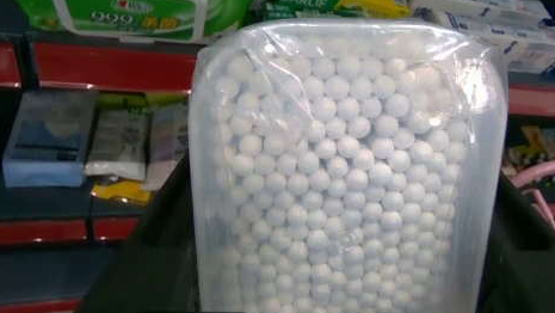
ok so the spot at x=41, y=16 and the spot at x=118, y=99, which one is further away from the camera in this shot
the spot at x=118, y=99
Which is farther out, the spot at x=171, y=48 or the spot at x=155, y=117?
the spot at x=155, y=117
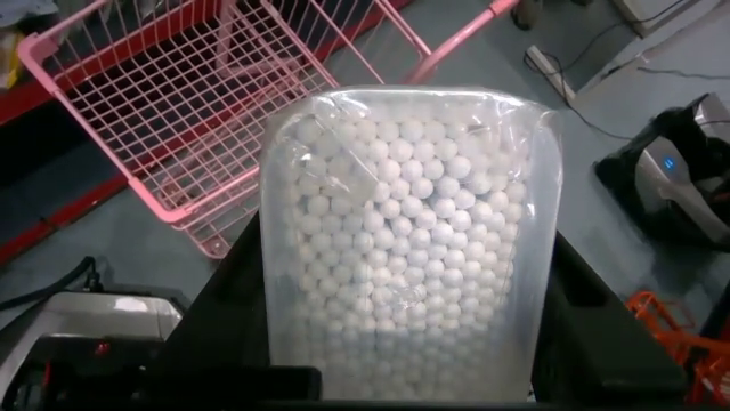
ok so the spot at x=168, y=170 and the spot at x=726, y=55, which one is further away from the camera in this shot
the spot at x=726, y=55
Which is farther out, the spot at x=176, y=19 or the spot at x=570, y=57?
the spot at x=570, y=57
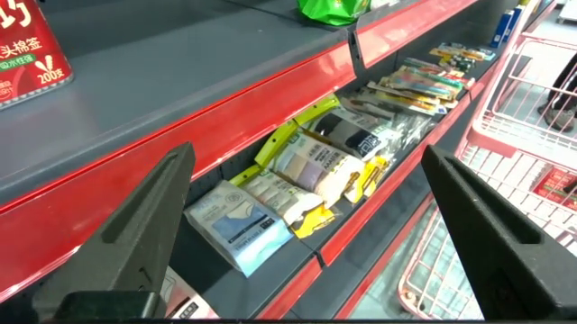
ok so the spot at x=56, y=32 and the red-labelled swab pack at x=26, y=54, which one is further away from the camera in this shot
the spot at x=56, y=32
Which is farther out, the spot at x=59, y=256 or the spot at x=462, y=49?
the spot at x=462, y=49
